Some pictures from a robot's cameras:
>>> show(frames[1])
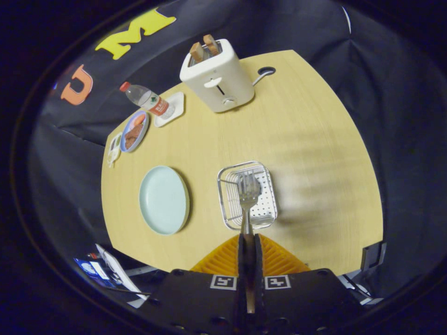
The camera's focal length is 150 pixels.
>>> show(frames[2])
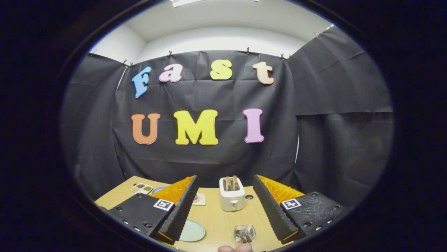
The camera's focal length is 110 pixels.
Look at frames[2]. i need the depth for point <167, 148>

The depth is 82.6 centimetres.

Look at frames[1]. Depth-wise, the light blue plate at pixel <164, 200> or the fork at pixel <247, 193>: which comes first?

That's the fork.

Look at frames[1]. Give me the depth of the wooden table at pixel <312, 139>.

That's 26.2 centimetres.

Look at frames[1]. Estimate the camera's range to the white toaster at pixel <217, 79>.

That's 24.6 centimetres.

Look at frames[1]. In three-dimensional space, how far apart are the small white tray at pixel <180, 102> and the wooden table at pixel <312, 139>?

That's roughly 44.7 centimetres.

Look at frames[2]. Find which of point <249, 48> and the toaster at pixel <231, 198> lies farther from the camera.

My answer is point <249, 48>.

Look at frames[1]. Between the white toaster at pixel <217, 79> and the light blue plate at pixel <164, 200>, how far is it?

It's about 36.6 centimetres.

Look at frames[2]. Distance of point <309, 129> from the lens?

Its depth is about 72.4 centimetres.

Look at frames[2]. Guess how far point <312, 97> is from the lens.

Its depth is about 67.6 centimetres.

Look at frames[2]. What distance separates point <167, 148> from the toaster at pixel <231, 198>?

About 67.2 centimetres.

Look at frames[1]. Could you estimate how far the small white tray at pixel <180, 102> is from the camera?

Around 47.0 centimetres.

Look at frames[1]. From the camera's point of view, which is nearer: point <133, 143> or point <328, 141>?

Point <328, 141>, I think.

